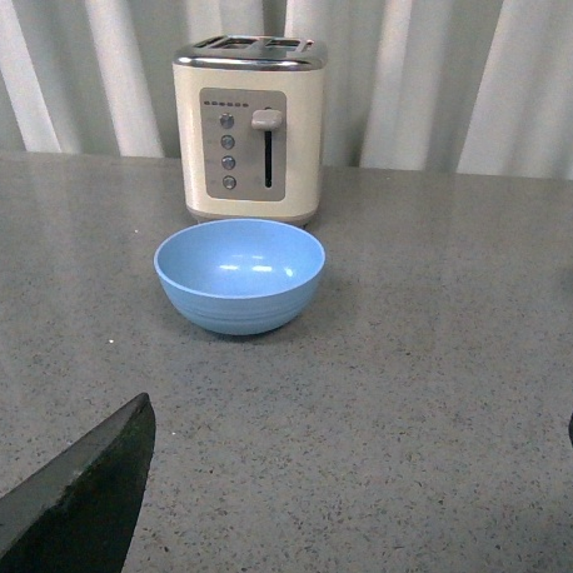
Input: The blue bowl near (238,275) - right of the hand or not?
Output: no
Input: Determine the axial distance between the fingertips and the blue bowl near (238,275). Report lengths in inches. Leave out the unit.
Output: 12.9
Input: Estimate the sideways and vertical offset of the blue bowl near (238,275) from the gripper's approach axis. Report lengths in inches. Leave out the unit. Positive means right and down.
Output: [-2.9, 5.2]
